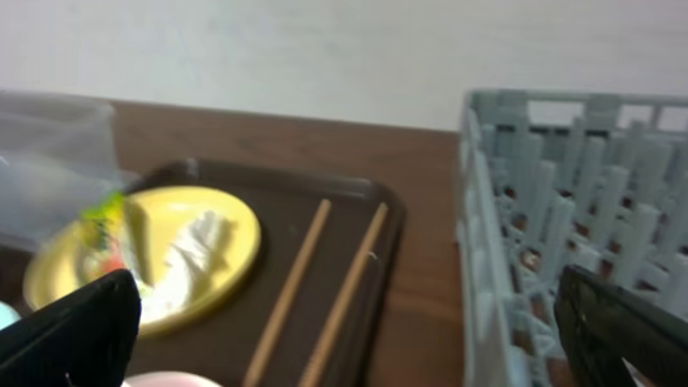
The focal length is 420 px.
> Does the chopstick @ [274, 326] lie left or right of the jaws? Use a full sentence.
Compared with the jaws, the chopstick @ [274, 326] is off to the left.
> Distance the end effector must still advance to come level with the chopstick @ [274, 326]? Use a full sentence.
The forward offset of the chopstick @ [274, 326] from the gripper's fingertips along the tool axis is 15.8 cm.
